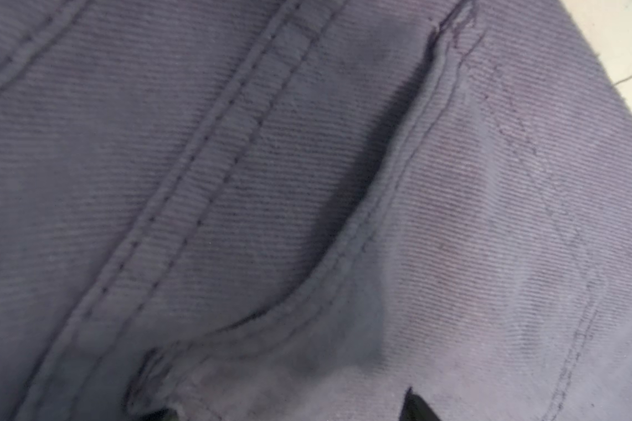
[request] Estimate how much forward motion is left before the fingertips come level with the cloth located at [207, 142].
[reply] 1.3 cm
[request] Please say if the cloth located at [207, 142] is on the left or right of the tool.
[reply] left
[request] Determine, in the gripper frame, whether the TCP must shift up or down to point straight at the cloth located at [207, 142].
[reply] up
